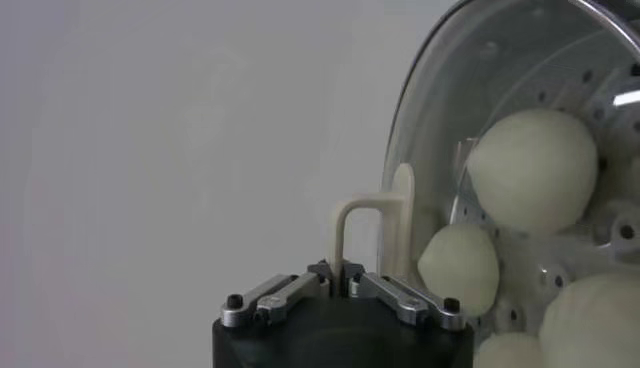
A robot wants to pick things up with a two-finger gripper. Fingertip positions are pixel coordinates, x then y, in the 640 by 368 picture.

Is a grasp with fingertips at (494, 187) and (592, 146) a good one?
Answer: Yes

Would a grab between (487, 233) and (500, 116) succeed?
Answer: No

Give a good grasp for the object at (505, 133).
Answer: [[532, 243], [539, 100]]

